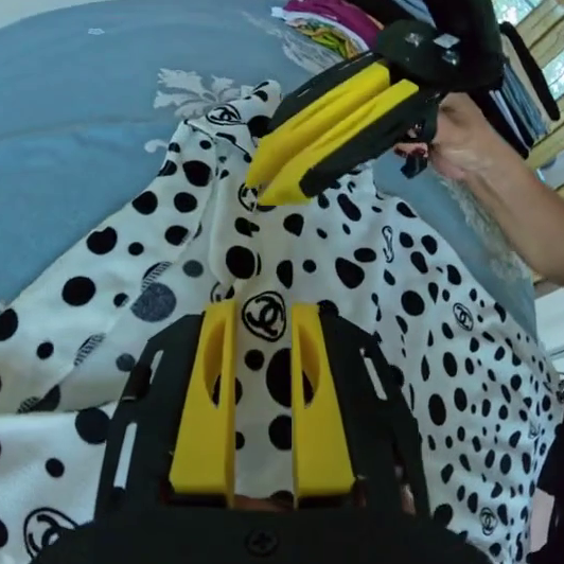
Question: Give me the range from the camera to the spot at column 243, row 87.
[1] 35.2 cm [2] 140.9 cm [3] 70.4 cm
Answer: [1] 35.2 cm

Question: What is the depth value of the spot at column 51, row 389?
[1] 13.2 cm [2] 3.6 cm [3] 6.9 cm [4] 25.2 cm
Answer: [1] 13.2 cm

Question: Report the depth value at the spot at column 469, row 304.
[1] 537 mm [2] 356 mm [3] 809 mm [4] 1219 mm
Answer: [2] 356 mm

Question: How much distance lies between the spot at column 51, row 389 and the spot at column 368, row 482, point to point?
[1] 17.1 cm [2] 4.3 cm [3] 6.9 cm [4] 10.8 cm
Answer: [1] 17.1 cm

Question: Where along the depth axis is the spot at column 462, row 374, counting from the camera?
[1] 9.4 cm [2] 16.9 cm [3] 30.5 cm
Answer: [3] 30.5 cm

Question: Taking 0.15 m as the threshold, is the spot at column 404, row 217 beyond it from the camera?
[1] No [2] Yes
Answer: [2] Yes

